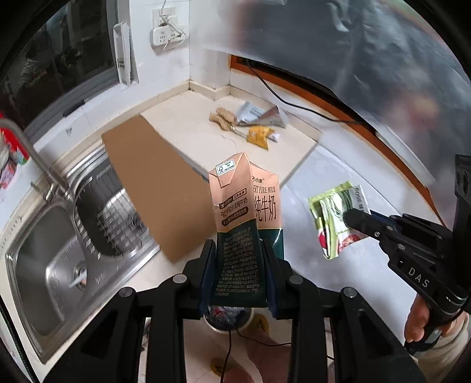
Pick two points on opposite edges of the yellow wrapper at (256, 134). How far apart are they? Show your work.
True size ≈ 5.4 cm
Endpoints: (248, 132), (268, 138)
Size in pixels = √((268 − 248)² + (138 − 132)²) = 21 px
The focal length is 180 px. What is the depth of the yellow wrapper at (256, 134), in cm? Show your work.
Distance = focal length × true size / size in pixels = 180 × 5.4 / 21 = 46.3 cm
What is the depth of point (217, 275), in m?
0.10
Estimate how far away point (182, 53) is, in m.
0.48
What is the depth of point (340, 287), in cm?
30.0
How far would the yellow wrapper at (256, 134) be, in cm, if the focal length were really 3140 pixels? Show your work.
Distance = focal length × true size / size in pixels = 3140 × 5.4 / 21 = 807.4 cm
